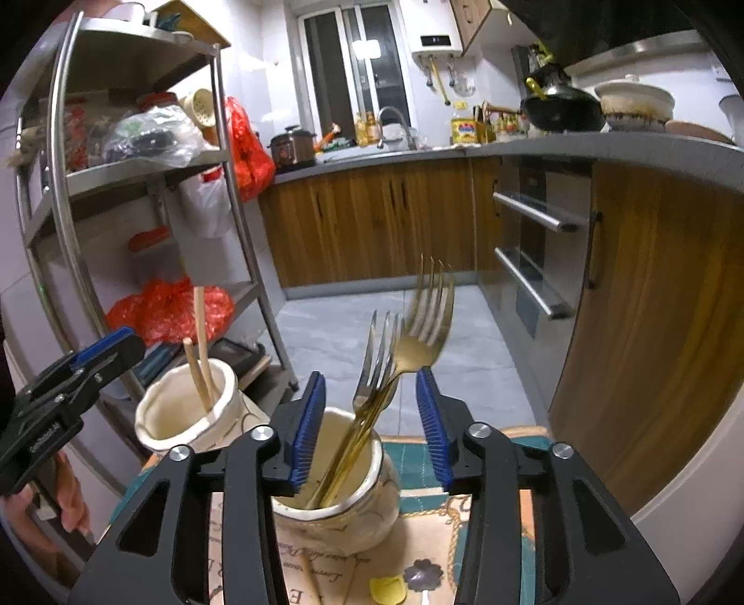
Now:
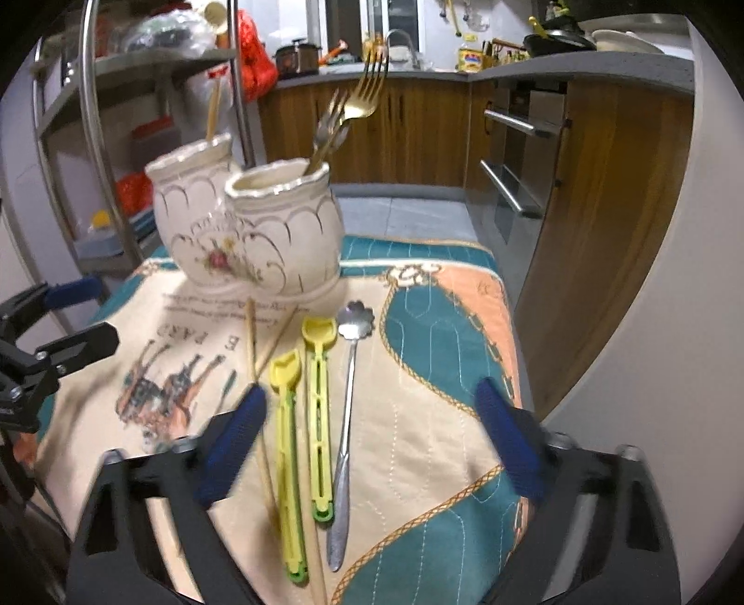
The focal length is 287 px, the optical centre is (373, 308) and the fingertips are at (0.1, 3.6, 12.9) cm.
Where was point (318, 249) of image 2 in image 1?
[380, 532]
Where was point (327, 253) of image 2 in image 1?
[386, 526]
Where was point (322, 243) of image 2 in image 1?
[383, 527]
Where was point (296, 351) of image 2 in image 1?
out of view
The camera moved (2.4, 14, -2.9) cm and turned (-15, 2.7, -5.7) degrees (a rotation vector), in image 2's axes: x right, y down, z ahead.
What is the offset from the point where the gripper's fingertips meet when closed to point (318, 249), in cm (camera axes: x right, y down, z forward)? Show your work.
Match in image 1: (380, 532)
Lens distortion: too large to triangulate
Estimated depth ≈ 19.8 cm
Right of the camera ≈ -3.9 cm
Down from the camera ≈ -4.2 cm
From the fingertips = (right, down, depth) - fingertips = (-3.9, -4.2, 19.8) - (0.1, 3.6, 12.9) = (-4.0, -7.8, 6.9) cm
Between the fingers? no
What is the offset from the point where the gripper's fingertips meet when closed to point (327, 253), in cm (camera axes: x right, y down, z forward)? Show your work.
Match in image 1: (386, 526)
Lens distortion: too large to triangulate
Estimated depth ≈ 20.7 cm
Right of the camera = (x - centre x) * depth / focal length = (327 - 373) * 20.7 / 287 = -3.3 cm
Down from the camera = (y - centre y) * depth / focal length = (253 - 308) * 20.7 / 287 = -4.0 cm
From the fingertips = (right, down, depth) - fingertips = (-3.3, -4.0, 20.7) - (0.1, 3.6, 12.9) = (-3.4, -7.6, 7.8) cm
Between the fingers? no
